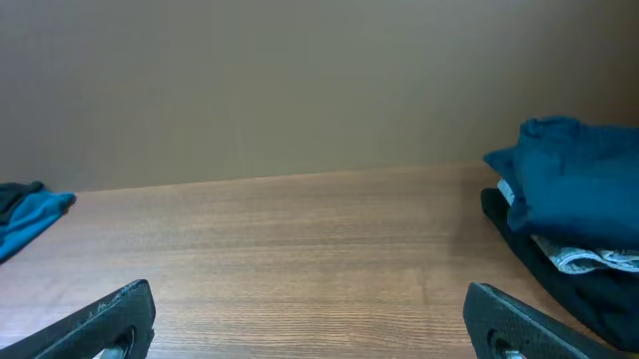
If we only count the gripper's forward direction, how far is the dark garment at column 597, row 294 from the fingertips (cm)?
13 cm.

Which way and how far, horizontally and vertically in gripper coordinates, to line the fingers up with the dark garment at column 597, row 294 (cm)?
Right: 23 cm / down: 12 cm.

